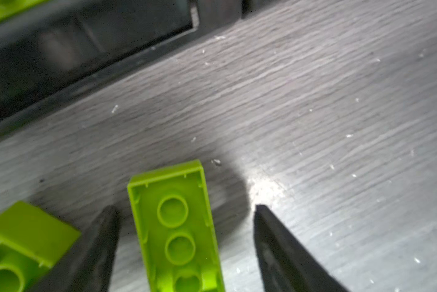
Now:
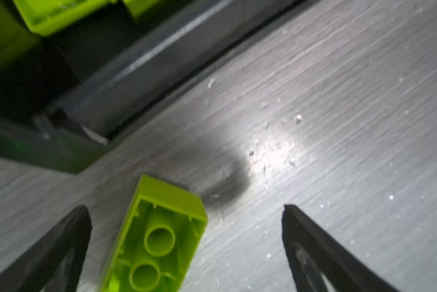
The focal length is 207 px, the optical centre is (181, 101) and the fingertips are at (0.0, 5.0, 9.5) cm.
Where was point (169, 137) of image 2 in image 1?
[62, 161]
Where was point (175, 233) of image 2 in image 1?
[25, 277]
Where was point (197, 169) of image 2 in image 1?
[90, 202]
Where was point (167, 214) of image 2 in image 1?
[16, 254]
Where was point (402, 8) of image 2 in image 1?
[355, 54]
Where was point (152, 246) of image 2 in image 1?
out of view
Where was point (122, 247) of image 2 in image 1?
out of view
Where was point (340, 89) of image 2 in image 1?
[271, 137]
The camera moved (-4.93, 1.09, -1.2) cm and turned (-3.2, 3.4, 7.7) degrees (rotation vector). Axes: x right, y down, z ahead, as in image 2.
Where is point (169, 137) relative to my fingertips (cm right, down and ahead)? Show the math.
Match in image 1: (62, 161)
Lens distortion: small
Without the rotation = (62, 161) rotated by (3.2, -3.4, -7.7) degrees = (56, 167)
Shift in x = 56 - 169 = -113 px
Pixels from centre = 56 - 181 = -125 px
Depth = (focal length × move right - pixels from centre × move ahead) / shift = (207 × (-4.93) - (-125) × (-1.2)) / (-113) = (-1020.51 - 150) / (-113) = -1170.51 / (-113) = 10.4 cm
Right of the camera = (x - centre x) × depth / focal length = (169 - 181) × 10.4 / 207 = -0.6 cm
Down from the camera = (y - centre y) × depth / focal length = (137 - 101) × 10.4 / 207 = 1.8 cm
From the fingertips = (right, down, depth) - fingertips = (-0.6, 1.8, 10.4) - (0.0, 5.0, 9.5) = (-0.6, -3.2, 0.9) cm
Between the fingers? no
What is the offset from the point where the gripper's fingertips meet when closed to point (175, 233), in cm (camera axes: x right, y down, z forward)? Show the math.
Match in image 1: (25, 277)
Lens distortion: small
Without the rotation = (25, 277) rotated by (3.2, -3.4, -7.7) degrees = (38, 285)
Shift in x = 38 - 175 = -137 px
Pixels from centre = 38 - 181 = -143 px
Depth = (focal length × move right - pixels from centre × move ahead) / shift = (207 × (-4.93) - (-143) × (-1.2)) / (-137) = (-1020.51 - 171.6) / (-137) = -1192.11 / (-137) = 8.7 cm
Right of the camera ≈ -0.3 cm
Down from the camera ≈ 5.2 cm
From the fingertips = (right, down, depth) - fingertips = (-0.3, 5.2, 8.7) - (0.0, 5.0, 9.5) = (-0.3, 0.2, -0.8) cm
Between the fingers? yes
